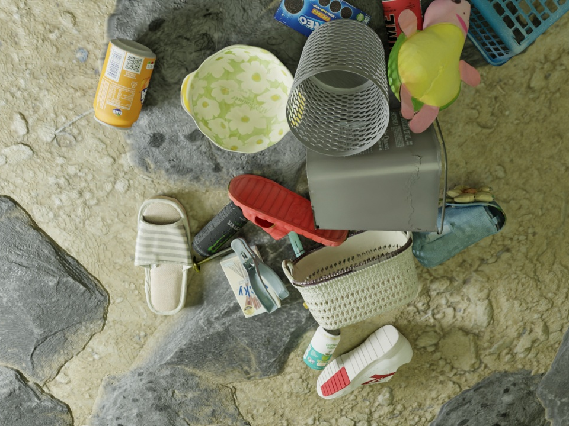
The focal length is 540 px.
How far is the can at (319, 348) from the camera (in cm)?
120.8
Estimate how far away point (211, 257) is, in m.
1.105
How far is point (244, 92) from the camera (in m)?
0.941
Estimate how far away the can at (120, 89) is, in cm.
94.2
